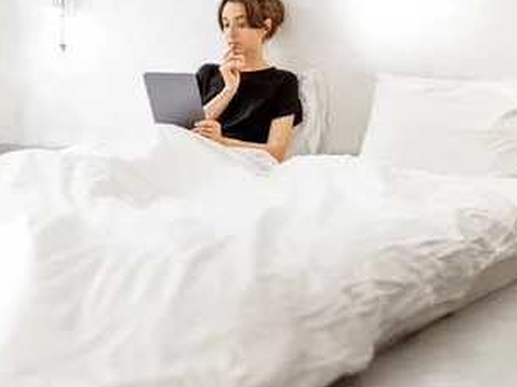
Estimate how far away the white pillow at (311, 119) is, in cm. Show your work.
Edge pixels: (314, 69), (303, 155)
Physical size ≈ 31.6 cm
Size in the image = √((314 − 303)² + (155 − 69)²) = 87 px
Focal length ≈ 960 px
Depth = focal length × physical size ÷ size in the image = 960 × 31.6 ÷ 87 = 348.7 cm
